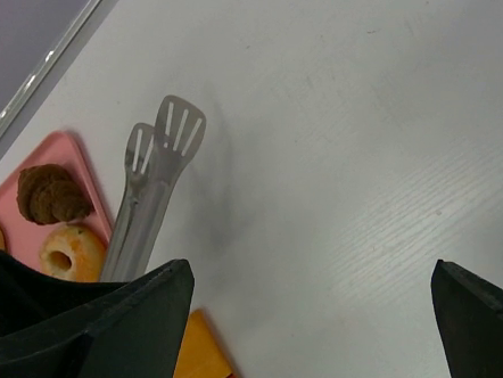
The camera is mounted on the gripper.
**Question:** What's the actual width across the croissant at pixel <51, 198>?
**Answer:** 6.6 cm

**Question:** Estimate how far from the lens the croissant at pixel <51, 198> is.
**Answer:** 49.5 cm

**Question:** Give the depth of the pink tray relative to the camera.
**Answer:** 54.0 cm

